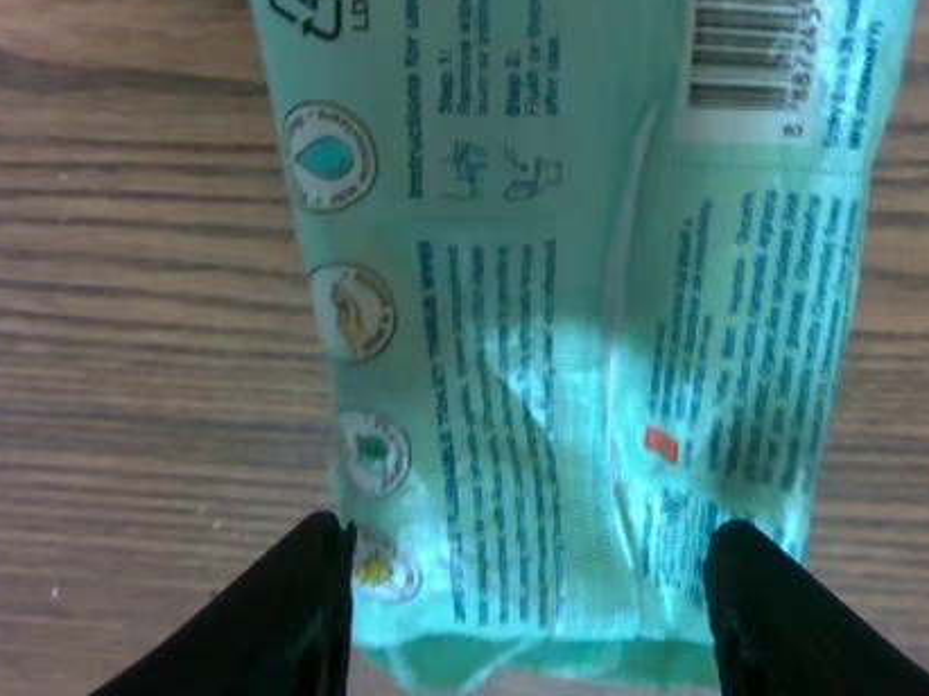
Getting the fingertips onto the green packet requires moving 0 cm left, 5 cm up and 1 cm forward.
